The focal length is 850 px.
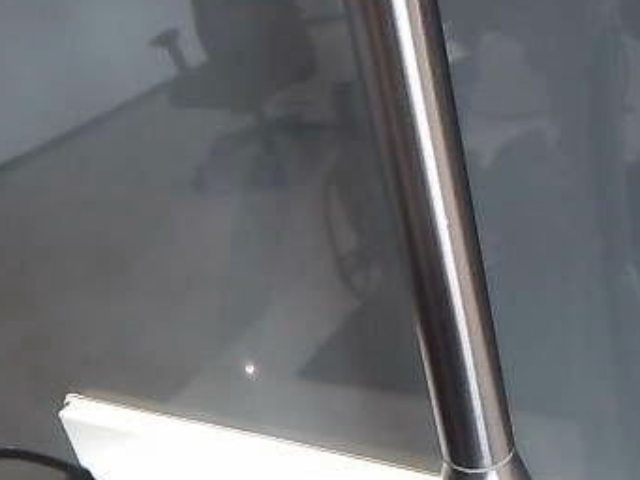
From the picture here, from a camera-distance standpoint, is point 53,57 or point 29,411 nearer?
point 53,57

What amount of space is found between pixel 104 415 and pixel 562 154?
352 millimetres

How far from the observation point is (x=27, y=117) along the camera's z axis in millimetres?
444

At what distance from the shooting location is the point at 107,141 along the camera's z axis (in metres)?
0.42

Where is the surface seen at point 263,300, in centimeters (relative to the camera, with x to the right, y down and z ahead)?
(-2.7, 3.0, 41.3)

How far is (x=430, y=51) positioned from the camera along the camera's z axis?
0.23m

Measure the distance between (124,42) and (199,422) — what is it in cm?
22.4

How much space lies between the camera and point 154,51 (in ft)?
1.25

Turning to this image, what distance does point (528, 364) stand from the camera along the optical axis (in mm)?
349

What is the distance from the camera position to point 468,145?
317mm

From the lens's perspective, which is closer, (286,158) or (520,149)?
(520,149)

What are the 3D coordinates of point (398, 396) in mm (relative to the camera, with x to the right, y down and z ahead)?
(37, 73, 396)

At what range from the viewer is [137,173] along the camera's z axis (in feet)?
1.38

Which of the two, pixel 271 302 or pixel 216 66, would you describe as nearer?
pixel 216 66

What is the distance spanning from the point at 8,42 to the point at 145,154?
0.09 metres

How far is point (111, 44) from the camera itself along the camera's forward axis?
39.1cm

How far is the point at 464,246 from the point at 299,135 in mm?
123

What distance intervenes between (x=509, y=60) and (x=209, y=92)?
0.14 m

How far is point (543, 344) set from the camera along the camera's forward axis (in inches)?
13.39

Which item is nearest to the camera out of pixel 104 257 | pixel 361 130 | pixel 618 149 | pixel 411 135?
pixel 411 135

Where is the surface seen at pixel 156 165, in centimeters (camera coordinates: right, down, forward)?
(-7.8, -3.5, 41.0)

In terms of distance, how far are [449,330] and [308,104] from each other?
126mm

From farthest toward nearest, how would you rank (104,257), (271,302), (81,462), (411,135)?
(81,462) → (104,257) → (271,302) → (411,135)
